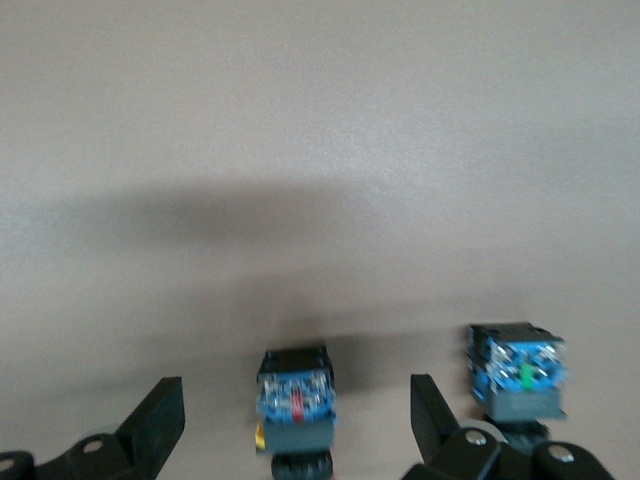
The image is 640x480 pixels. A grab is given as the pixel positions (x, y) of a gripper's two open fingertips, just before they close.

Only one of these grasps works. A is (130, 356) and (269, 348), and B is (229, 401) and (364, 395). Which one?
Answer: B

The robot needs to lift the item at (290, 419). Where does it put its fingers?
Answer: [[237, 395], [355, 387]]

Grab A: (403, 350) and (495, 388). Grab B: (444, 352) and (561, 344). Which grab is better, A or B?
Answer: B

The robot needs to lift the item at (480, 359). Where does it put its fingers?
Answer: [[431, 329], [572, 408]]

